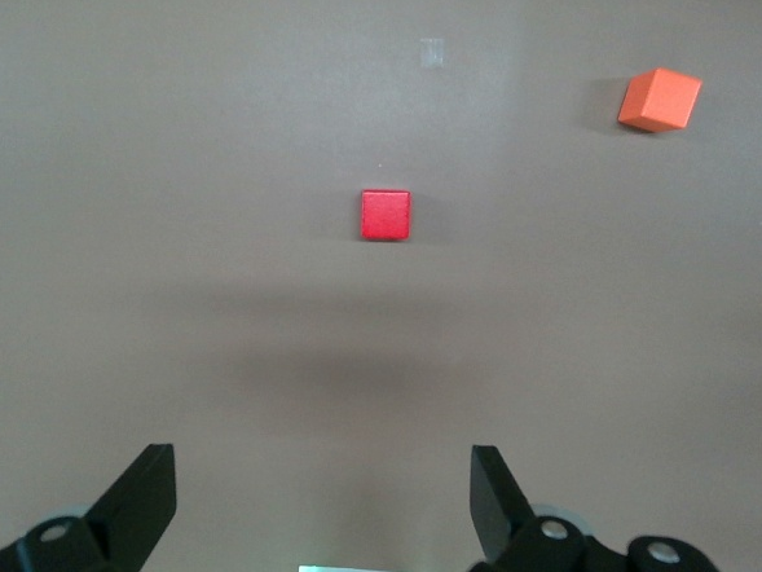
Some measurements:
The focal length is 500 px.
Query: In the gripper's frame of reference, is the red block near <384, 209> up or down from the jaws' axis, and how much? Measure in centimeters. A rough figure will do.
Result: 9 centimetres up
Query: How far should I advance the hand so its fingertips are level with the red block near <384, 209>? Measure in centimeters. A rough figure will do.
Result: around 37 centimetres
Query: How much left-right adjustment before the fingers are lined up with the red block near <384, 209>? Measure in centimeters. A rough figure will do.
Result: 4 centimetres to the right
